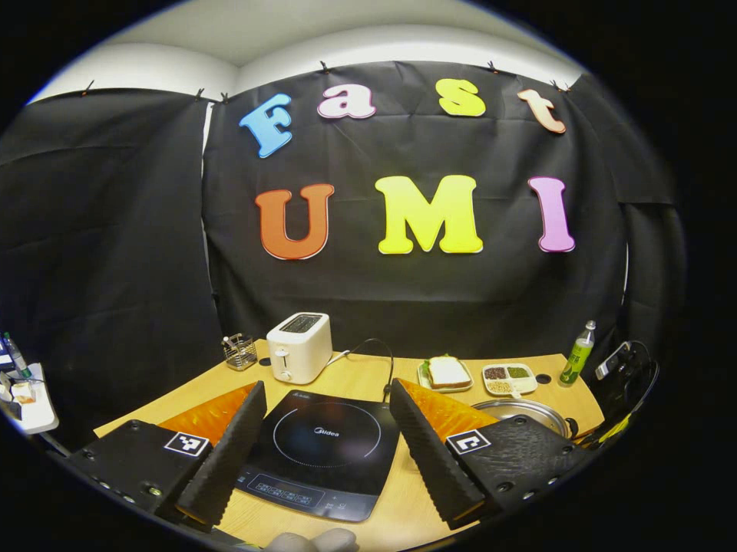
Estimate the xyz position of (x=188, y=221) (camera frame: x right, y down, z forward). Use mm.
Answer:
(-678, -248, 731)

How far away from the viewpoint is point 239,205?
2.652 ft

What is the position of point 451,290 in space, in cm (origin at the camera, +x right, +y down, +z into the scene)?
(27.0, 5.1, 76.7)

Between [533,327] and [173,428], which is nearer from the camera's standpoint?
[173,428]

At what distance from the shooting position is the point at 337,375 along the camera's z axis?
63.5 cm

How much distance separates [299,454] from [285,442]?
0.040 metres

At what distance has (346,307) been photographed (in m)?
0.821

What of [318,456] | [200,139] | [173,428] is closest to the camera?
[173,428]

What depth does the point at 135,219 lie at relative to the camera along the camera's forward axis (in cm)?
54.0

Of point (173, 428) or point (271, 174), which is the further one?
point (271, 174)

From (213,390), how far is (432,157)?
3.339 ft

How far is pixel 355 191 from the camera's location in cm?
76.1

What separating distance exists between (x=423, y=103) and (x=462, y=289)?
76.8 cm

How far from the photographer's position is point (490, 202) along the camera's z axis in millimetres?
703

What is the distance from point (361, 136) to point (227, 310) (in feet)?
3.051

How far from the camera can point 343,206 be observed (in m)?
0.772

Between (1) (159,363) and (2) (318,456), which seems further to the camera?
(1) (159,363)

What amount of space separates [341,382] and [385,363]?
6.55 inches

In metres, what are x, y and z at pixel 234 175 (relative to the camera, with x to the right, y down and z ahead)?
(-0.515, -0.465, 0.790)

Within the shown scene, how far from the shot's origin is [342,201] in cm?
77.0

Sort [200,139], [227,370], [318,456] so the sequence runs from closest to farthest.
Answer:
1. [318,456]
2. [227,370]
3. [200,139]

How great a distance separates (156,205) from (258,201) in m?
0.406

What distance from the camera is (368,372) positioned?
651mm
